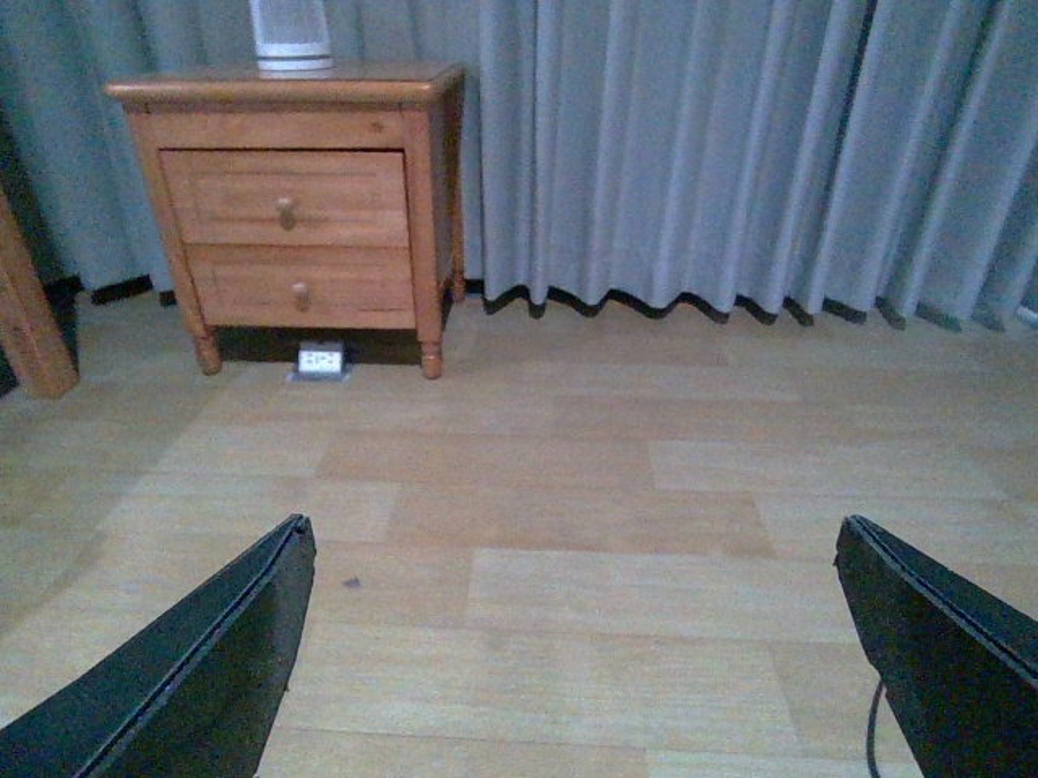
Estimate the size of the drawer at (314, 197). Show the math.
Real span ≈ 36.5 cm
Endpoints: (170, 196), (404, 199)
Apparent span = √((404 − 170)² + (199 − 196)²) = 234 px
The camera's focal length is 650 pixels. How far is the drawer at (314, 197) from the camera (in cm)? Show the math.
Depth = focal length × real span / apparent span = 650 × 36.5 / 234 = 101.4 cm
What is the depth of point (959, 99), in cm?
113.1
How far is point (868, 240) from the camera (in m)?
1.276
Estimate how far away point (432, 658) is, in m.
0.697
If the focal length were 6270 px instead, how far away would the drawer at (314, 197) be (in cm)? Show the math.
Depth = focal length × real span / apparent span = 6270 × 36.5 / 234 = 978.0 cm
